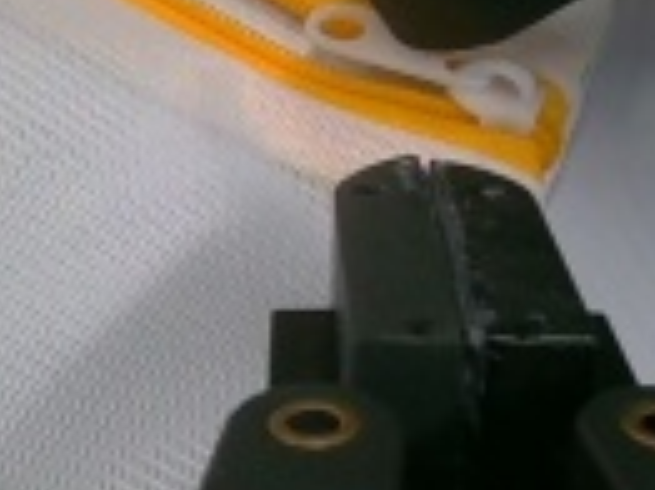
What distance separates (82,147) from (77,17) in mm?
17

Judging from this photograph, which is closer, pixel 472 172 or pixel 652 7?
pixel 472 172

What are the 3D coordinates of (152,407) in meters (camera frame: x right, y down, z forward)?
(-0.016, 0.015, 0.099)

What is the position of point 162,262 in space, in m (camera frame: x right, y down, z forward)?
(-0.016, 0.002, 0.107)

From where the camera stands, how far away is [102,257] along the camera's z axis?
10.5 centimetres

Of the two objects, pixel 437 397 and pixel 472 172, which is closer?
pixel 437 397

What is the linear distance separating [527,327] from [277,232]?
0.044 metres

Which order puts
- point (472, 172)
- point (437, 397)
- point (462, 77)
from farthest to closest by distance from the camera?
point (462, 77) > point (472, 172) > point (437, 397)

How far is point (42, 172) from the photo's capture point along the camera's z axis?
10.8 cm

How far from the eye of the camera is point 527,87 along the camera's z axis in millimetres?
127

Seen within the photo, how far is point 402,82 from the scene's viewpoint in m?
0.124

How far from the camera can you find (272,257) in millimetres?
110

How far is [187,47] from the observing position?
120mm

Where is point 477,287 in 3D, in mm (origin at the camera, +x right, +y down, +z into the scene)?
(11, 3, 78)

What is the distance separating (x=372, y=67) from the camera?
122 mm

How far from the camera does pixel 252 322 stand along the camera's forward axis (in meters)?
0.106

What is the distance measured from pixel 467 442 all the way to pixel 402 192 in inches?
1.02

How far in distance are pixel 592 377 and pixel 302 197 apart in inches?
1.91

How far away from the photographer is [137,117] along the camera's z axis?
0.373 ft

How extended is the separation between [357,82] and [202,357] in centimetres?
3.9

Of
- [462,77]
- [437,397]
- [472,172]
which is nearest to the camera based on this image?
[437,397]

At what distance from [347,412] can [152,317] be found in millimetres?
41
